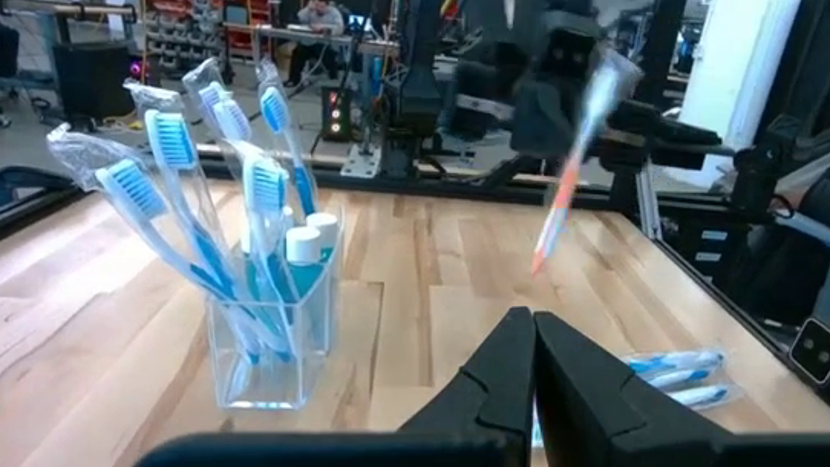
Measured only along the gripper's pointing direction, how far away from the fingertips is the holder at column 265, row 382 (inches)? About 8.1 in along the axis.
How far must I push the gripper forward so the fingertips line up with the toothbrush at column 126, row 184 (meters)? Approximately 0.132 m.
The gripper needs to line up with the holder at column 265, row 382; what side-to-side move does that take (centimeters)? About 17.1 cm to the left.
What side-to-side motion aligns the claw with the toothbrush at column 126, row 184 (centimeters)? 18.2 cm to the left, approximately.
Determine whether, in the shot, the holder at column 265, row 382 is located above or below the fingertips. The holder at column 265, row 382 appears below the fingertips in the shot.
